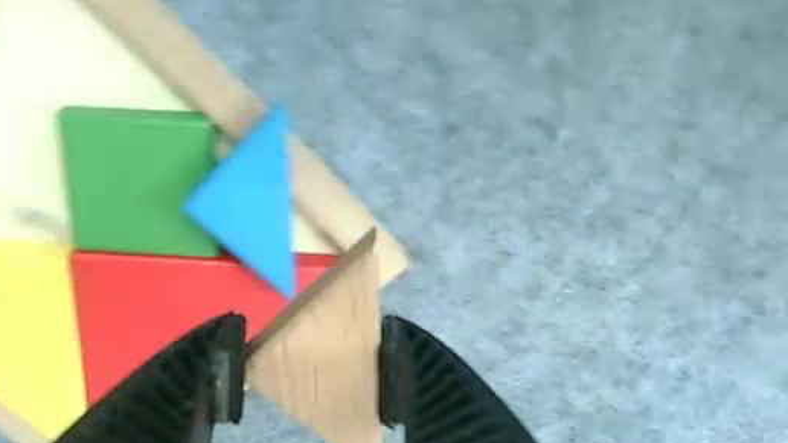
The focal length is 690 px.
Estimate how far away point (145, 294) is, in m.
0.17
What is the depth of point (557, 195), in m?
0.18
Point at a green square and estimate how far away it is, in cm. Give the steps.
Position in the image: (136, 165)
Edges: (138, 110), (138, 251)
Size in pixels = 251 - 110 = 141 px
Real size ≈ 3.5 cm
Distance = focal length × real size / size in pixels = 690 × 3.5 / 141 = 17.1 cm
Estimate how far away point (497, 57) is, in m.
0.16
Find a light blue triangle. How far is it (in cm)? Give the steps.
Position in the image: (241, 206)
Edges: (185, 206), (290, 202)
Size in pixels = √((290 - 185)² + (206 - 202)²) = 105 px
Real size ≈ 2.4 cm
Distance = focal length × real size / size in pixels = 690 × 2.4 / 105 = 15.8 cm
